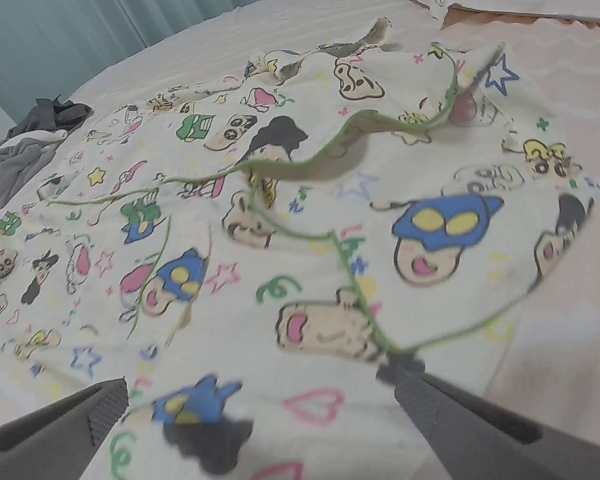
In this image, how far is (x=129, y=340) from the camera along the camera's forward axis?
0.449 ft

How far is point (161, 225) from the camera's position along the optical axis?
19.4 centimetres

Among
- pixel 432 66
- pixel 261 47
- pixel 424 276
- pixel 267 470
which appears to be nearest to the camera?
pixel 267 470

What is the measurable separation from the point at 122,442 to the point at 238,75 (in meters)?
0.41

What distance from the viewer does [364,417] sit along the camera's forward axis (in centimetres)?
8.6

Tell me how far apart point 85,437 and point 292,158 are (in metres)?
0.17

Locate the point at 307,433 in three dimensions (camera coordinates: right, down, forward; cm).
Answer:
(0.5, 6.5, 8.5)

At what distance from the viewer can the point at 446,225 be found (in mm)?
120

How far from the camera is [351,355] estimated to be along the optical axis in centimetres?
10.6

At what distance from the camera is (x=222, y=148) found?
0.22 m

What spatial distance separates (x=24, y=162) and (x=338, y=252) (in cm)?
70.8

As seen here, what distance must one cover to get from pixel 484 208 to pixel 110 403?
162 millimetres

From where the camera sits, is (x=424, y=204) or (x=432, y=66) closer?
(x=424, y=204)

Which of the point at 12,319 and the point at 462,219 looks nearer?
the point at 462,219

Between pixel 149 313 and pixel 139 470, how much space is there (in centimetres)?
8.5

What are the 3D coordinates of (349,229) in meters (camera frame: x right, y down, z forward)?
(0.024, -0.005, 0.136)

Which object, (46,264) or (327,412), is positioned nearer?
(327,412)

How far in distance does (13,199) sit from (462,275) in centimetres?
73.7

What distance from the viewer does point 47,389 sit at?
0.399ft

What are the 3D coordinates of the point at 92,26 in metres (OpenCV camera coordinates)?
(-1.137, -1.248, 1.116)

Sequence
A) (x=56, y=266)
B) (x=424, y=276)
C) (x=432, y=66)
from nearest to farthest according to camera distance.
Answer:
(x=424, y=276) < (x=432, y=66) < (x=56, y=266)

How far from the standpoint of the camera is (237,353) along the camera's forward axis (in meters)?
0.12

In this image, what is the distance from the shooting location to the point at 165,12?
113.0 cm
